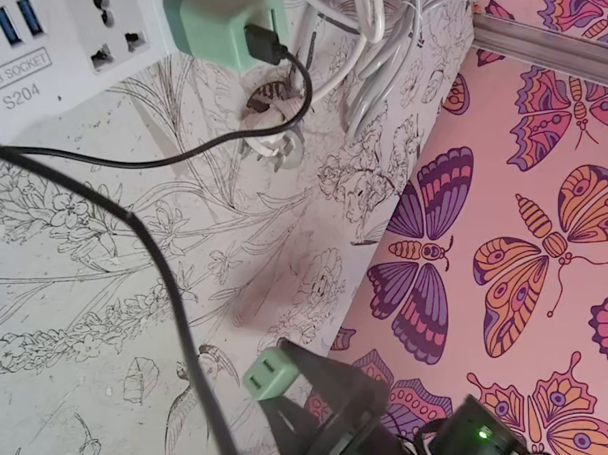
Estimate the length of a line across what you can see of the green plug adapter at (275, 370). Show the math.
Physical span ≈ 4.9 cm
Edges: (250, 395), (289, 357)
Span in the image = √((289 − 250)² + (395 − 357)²) = 54 px
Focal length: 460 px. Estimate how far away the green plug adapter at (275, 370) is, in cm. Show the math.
Depth = focal length × physical span ÷ span in the image = 460 × 4.9 ÷ 54 = 41.7 cm
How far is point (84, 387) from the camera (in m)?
0.323
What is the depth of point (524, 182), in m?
0.712
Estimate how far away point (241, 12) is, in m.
0.215
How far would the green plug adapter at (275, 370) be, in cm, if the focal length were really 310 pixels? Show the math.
Depth = focal length × physical span ÷ span in the image = 310 × 4.9 ÷ 54 = 28.1 cm
